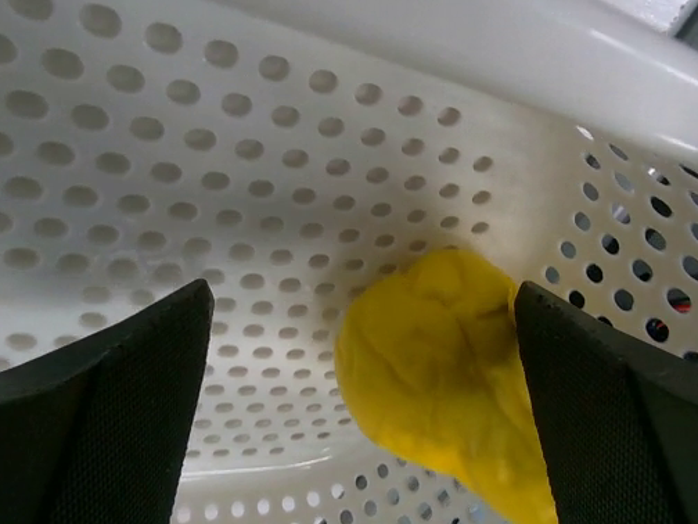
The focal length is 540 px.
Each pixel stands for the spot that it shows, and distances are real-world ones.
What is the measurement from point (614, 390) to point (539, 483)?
1.95 inches

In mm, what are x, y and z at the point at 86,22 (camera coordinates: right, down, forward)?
(-50, -46, 105)

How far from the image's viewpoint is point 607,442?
0.090 meters

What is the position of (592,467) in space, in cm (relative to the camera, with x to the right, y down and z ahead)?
(4.4, 3.7, 9.6)

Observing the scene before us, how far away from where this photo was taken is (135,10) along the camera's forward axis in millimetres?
105

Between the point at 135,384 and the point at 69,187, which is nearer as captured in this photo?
the point at 135,384

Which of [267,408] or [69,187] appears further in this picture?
[267,408]

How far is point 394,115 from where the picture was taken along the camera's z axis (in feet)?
0.442

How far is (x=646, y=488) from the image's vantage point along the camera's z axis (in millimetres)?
77

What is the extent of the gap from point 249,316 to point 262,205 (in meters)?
0.043

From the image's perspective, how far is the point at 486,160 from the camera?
0.151 m

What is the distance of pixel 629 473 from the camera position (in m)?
0.082

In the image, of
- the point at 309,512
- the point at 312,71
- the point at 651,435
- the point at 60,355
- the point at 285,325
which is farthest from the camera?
the point at 309,512

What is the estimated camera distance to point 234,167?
0.133 meters

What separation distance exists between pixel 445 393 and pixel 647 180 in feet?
0.239

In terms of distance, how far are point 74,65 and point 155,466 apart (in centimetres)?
8.2

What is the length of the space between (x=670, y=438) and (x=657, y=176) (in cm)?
7.4

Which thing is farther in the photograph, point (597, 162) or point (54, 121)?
point (597, 162)

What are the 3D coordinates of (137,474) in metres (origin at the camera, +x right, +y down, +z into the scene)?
(-0.040, 0.040, 0.102)

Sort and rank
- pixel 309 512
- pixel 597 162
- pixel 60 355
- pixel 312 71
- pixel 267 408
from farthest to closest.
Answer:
pixel 309 512 → pixel 267 408 → pixel 597 162 → pixel 312 71 → pixel 60 355

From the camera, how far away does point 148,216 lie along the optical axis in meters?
0.136

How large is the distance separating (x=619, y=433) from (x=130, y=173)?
11.4cm

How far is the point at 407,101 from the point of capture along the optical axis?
5.24 inches
